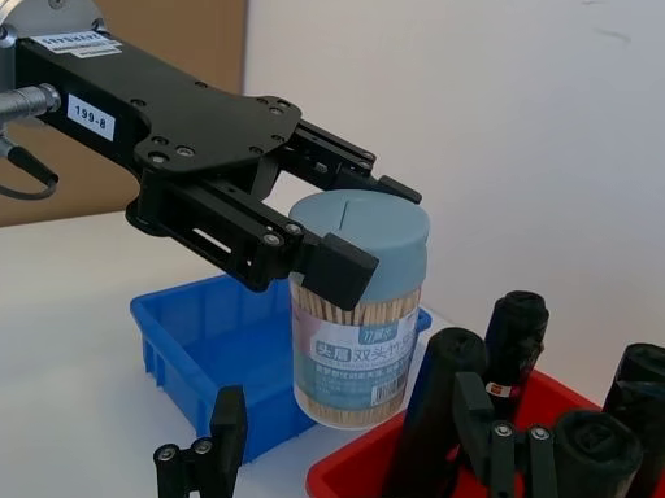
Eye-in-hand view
- Estimate the camera's range to the point at (12,247).
- about 653 mm
- Tell which is farther away: the point at (35,463) or the point at (163,253).
- the point at (163,253)
- Tell which is farther away: the point at (450,166) or the point at (605,175).
- the point at (450,166)
- Roughly how far is the point at (450,166) from the point at (346,459) in the actual scene?
- about 365 mm
- Tell me the distance from the viewpoint to the point at (214,454).
- about 146 mm
- How far into the scene is the point at (346,459), counting from the camera?
- about 337 mm
- For the log: distance between the point at (35,463) and the point at (214,454)?
- about 328 mm
- I want to know how far the point at (12,247) is from the point at (605,175).
- about 689 mm
